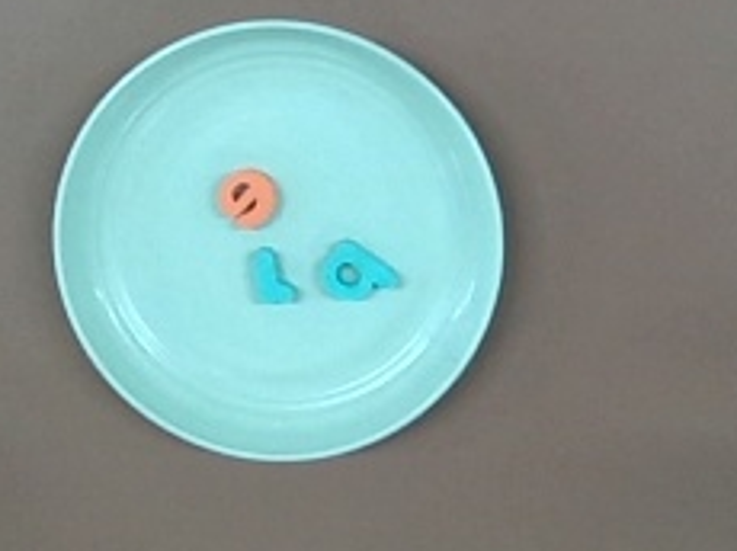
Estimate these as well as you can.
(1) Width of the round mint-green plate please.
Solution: 19.7 cm.
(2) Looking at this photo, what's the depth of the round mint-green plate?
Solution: 56.8 cm.
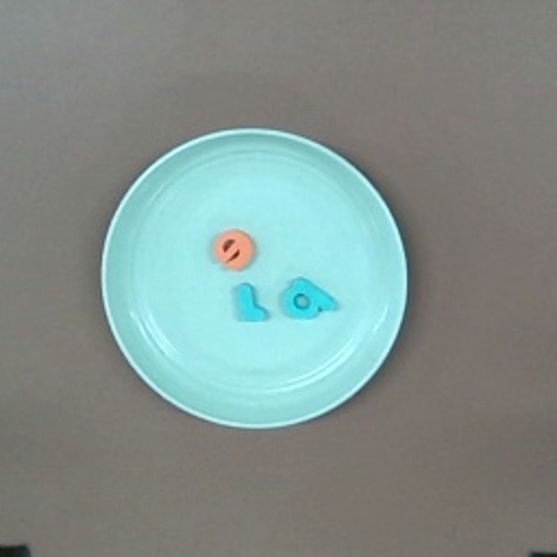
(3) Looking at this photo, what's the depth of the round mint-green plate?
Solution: 57.2 cm.
